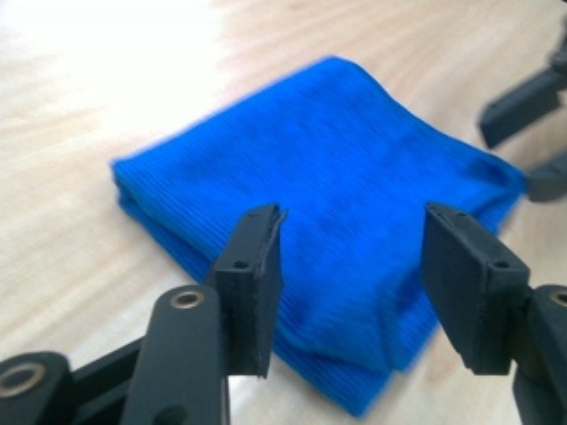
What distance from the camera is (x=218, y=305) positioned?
0.229ft

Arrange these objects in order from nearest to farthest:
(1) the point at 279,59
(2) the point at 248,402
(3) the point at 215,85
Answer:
(2) the point at 248,402
(3) the point at 215,85
(1) the point at 279,59

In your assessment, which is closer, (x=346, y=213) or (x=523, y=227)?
(x=346, y=213)

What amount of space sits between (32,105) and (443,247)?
0.733 ft

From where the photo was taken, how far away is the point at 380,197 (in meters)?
0.192

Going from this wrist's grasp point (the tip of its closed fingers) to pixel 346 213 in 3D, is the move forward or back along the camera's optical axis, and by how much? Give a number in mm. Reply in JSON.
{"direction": "forward", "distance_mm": 70}

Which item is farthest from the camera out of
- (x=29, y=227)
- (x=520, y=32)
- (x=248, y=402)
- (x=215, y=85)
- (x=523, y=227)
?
(x=520, y=32)

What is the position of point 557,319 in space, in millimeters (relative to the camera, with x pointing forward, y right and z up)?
(58, 44, -17)

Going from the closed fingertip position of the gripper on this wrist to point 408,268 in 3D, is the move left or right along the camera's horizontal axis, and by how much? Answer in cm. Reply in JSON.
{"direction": "right", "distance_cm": 3.6}

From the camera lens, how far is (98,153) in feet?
0.661

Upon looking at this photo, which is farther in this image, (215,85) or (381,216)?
(215,85)

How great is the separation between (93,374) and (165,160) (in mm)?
116

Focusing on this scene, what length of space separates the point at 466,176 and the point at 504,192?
21 mm

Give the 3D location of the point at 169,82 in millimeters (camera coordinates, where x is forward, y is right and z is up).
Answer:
(239, -69, 79)

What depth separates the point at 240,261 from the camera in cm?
7.6

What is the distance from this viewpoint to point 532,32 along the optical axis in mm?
343

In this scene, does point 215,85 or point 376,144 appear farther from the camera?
point 215,85

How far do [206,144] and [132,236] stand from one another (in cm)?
5.3

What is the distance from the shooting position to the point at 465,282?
7.7 centimetres

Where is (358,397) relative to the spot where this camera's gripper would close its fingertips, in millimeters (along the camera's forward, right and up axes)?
(25, 9, -60)

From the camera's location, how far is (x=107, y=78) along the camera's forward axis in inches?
9.24

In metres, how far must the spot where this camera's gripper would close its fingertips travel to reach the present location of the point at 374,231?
0.072

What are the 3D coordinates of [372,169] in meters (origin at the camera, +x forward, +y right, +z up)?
(0.199, 0.047, 0.023)

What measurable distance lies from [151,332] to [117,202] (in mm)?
132

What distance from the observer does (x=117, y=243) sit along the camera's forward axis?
17.3 cm

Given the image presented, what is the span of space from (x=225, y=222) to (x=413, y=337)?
89mm

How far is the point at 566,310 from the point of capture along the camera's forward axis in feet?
0.196
